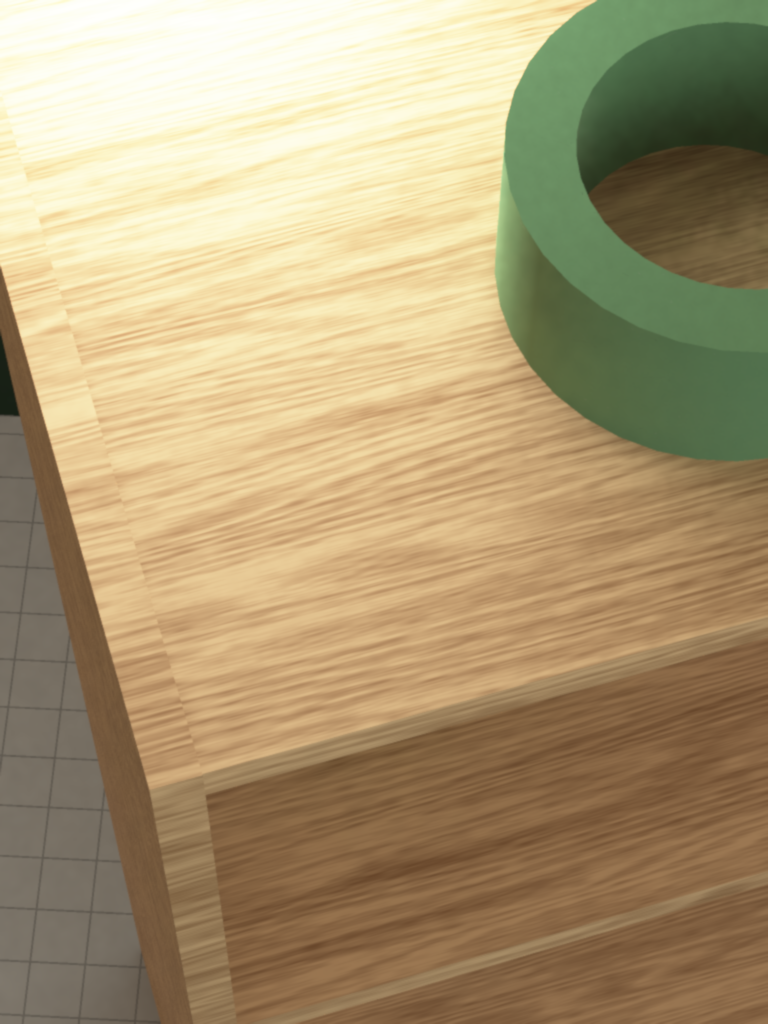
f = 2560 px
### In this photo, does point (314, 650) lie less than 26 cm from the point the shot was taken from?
no

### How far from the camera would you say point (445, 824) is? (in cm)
75.7 cm

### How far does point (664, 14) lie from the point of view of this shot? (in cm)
60.9 cm

